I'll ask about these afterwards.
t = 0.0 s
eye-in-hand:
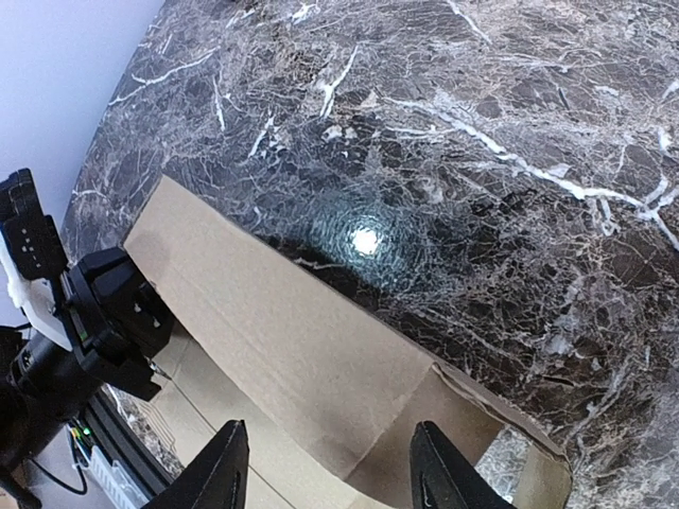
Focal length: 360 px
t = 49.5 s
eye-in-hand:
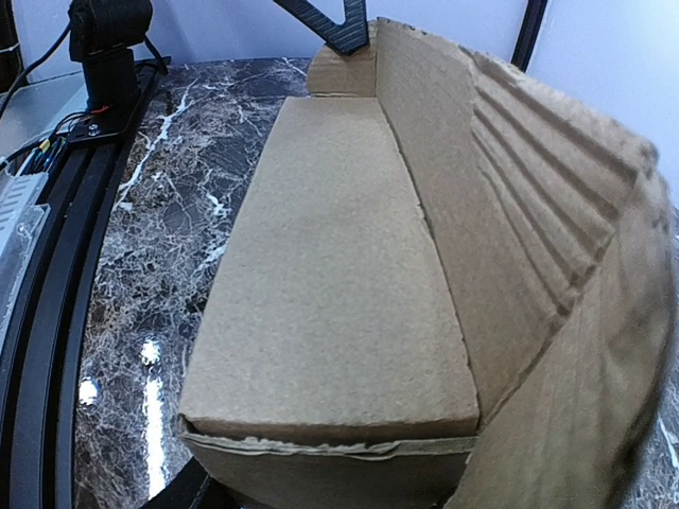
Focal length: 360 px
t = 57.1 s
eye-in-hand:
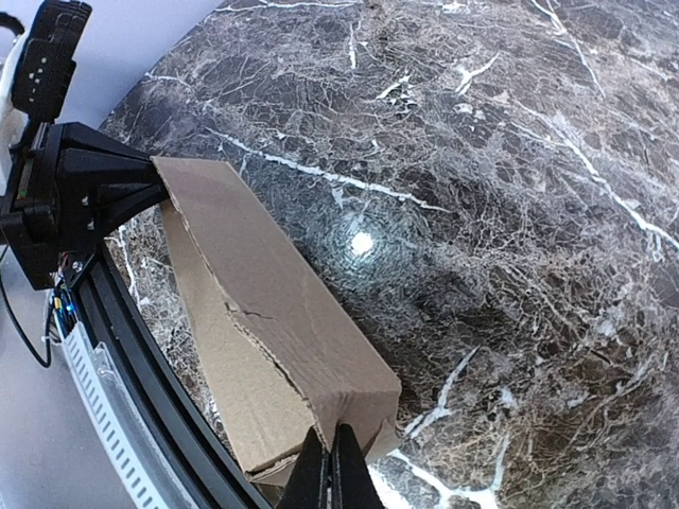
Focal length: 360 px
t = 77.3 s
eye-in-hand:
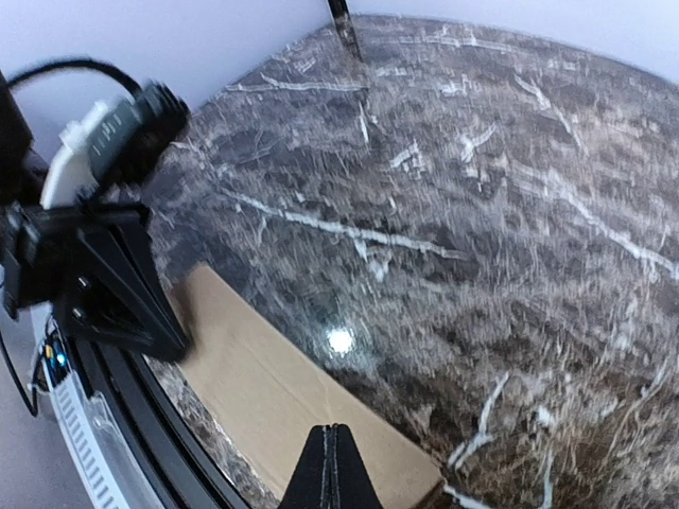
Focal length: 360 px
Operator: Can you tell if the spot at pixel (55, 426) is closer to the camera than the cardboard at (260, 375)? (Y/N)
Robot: N.
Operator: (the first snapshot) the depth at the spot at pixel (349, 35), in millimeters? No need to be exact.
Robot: 267 mm.
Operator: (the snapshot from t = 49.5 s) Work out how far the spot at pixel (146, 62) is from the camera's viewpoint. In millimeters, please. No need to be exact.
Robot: 474 mm.
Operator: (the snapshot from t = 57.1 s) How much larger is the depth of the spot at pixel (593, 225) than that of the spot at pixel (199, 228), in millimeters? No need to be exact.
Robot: 58 mm.
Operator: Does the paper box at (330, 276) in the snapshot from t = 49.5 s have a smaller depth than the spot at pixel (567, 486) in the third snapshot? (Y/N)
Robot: Y.
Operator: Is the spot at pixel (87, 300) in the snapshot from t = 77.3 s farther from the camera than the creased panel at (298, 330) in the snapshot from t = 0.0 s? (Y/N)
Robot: Y.
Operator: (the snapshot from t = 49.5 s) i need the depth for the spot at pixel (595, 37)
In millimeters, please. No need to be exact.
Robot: 474 mm.
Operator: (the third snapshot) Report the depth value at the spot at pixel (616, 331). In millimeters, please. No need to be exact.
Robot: 181 mm.
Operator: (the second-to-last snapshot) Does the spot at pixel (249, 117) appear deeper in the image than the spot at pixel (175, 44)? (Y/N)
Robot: N.
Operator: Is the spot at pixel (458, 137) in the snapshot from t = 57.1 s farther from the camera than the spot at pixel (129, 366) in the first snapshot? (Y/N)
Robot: Y.
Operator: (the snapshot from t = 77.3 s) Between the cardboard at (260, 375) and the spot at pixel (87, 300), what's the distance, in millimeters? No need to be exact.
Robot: 105 mm.
